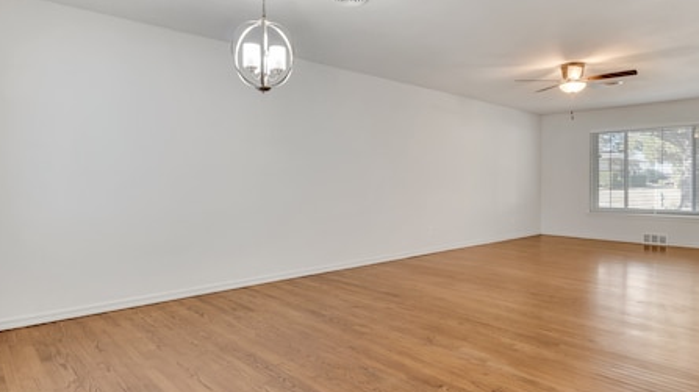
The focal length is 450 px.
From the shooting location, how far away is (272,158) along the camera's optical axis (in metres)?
4.96

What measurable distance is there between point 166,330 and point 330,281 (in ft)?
6.27

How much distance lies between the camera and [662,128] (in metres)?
7.28

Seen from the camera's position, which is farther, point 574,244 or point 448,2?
point 574,244

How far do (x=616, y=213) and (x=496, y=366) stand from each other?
655 cm

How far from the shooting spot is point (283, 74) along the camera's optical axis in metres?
2.87

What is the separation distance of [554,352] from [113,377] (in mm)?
2680

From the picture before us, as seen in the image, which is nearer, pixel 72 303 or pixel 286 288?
pixel 72 303

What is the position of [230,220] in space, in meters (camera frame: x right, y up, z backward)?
(-1.20, -0.25, -4.68)

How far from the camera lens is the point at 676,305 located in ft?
12.7

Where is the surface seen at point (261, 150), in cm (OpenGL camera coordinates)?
(-93, 50, -487)

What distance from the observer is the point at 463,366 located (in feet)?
8.90

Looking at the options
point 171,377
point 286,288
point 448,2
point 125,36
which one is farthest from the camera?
point 286,288

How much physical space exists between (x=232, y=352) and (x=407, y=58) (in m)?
3.56

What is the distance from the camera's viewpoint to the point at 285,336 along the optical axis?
10.9 feet

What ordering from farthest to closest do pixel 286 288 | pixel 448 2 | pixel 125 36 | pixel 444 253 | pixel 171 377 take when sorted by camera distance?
pixel 444 253 > pixel 286 288 > pixel 125 36 > pixel 448 2 > pixel 171 377

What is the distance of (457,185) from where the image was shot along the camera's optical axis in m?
7.21

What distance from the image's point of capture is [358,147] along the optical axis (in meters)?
5.79

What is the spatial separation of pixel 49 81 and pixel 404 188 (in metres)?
4.26

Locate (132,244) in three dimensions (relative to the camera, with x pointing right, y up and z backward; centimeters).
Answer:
(-189, -42, -410)

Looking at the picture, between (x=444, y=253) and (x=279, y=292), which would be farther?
(x=444, y=253)

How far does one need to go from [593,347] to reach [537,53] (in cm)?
305

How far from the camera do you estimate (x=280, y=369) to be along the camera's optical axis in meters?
2.78
